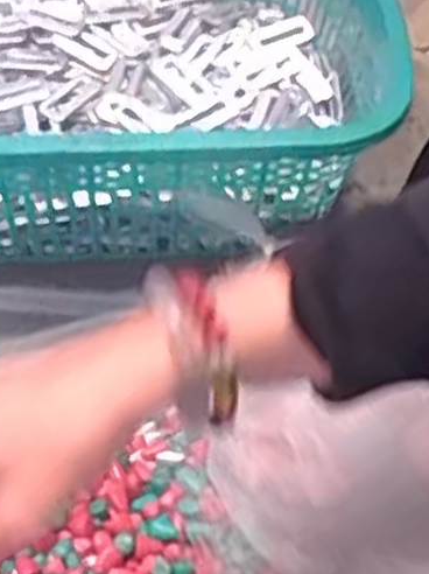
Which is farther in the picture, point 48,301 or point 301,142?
point 48,301

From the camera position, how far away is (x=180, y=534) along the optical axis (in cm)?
55.2

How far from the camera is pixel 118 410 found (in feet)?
1.126

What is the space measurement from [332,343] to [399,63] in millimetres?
352

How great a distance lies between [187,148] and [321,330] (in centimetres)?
26.8

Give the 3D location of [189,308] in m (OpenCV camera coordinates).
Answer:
(-0.010, 0.008, 0.353)

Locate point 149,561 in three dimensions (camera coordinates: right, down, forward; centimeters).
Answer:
(-3.7, 15.7, 53.8)

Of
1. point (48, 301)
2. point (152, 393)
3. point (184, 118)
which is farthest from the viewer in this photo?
point (184, 118)

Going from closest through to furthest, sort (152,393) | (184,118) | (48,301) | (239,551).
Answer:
(152,393) → (239,551) → (48,301) → (184,118)

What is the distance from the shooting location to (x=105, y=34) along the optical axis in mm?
816

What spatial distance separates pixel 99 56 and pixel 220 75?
0.109m

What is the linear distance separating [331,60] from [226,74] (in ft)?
0.301

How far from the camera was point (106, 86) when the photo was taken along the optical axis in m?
0.769

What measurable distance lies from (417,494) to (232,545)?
0.113 m

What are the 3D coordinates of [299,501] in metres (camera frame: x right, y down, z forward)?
(0.049, 0.125, 0.549)

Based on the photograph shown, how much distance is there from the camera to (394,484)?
0.541 meters

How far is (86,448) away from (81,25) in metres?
0.567

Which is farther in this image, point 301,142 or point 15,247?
point 15,247

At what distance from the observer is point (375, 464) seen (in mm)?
545

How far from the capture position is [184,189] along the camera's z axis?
25.69 inches

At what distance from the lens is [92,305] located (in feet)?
2.233

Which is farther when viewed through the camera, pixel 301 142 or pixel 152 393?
pixel 301 142

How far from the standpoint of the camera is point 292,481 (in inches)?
21.68
